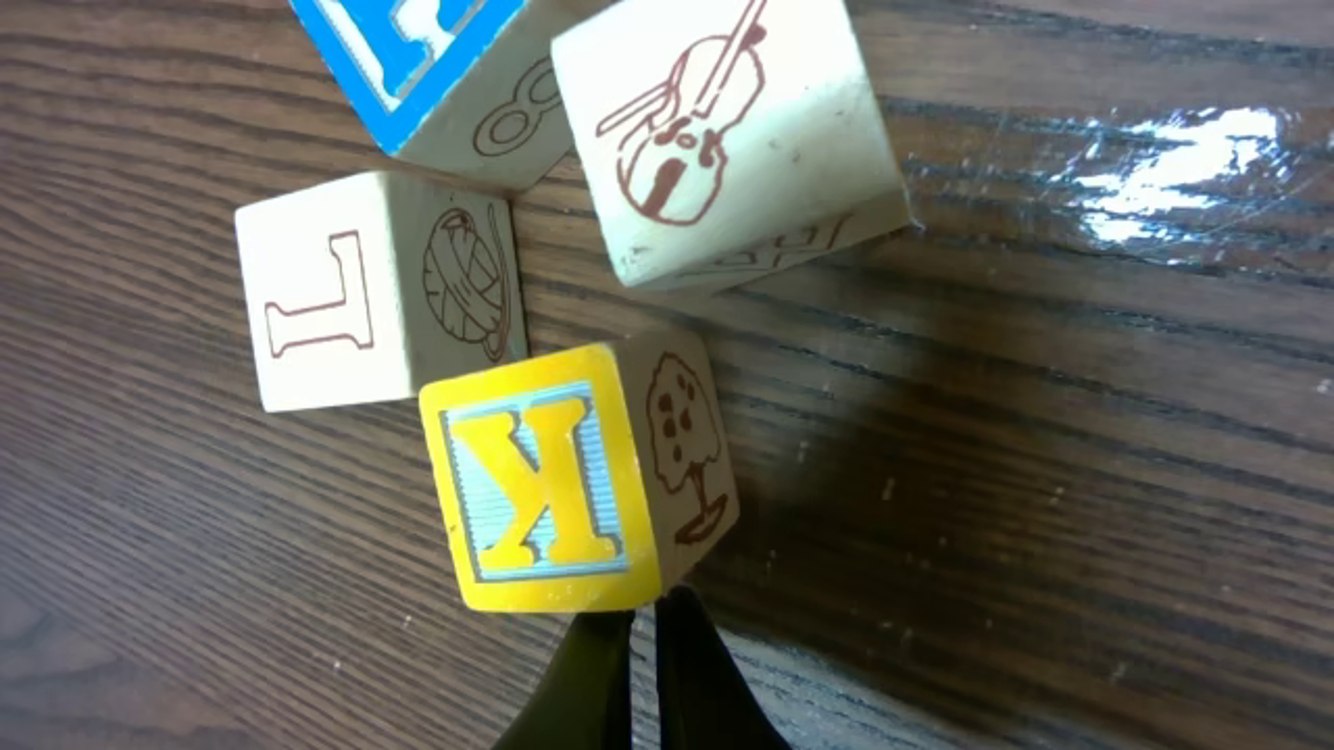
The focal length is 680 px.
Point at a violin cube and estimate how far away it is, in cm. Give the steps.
Location: (724, 117)
Opposite edges: (586, 172), (868, 83)
Size in the image = √((868 − 586)² + (172 − 83)²) = 296 px
Real size ≈ 3.0 cm
Depth = focal length × real size ÷ size in the image = 680 × 3.0 ÷ 296 = 6.9 cm
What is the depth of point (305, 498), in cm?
14.1
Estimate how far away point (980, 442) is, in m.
0.09
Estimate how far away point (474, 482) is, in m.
0.08
